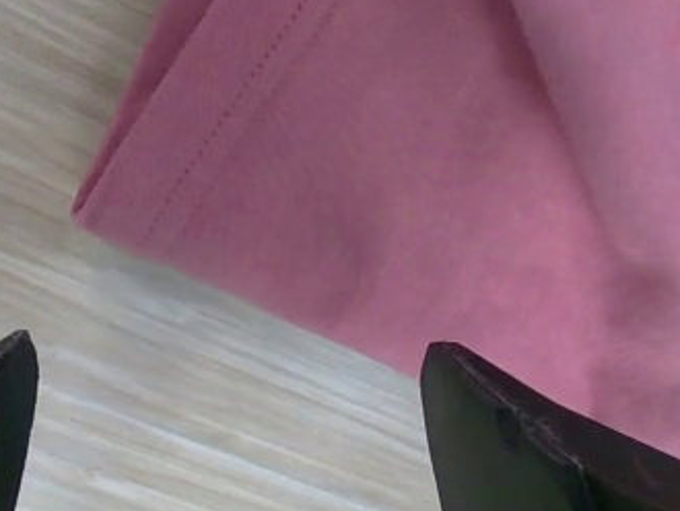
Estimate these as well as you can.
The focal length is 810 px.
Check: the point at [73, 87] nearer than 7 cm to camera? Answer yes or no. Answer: no
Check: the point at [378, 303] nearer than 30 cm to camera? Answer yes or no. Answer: yes
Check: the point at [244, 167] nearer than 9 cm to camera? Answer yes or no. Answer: no
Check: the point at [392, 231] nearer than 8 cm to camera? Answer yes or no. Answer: no
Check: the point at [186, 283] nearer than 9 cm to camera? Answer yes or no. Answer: no
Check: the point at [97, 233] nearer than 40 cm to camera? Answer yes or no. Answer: yes
